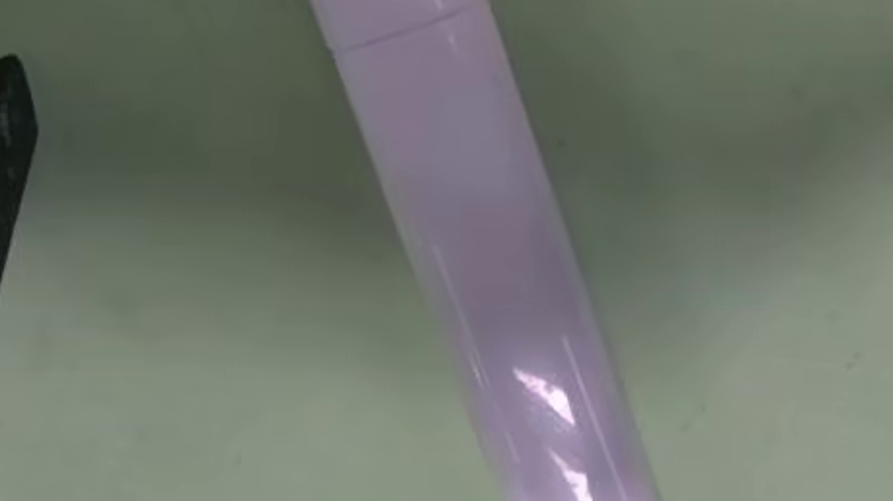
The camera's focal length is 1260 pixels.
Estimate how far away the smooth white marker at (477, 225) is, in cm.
13.0
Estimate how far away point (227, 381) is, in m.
0.139
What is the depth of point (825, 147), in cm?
13.1
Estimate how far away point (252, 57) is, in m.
0.128
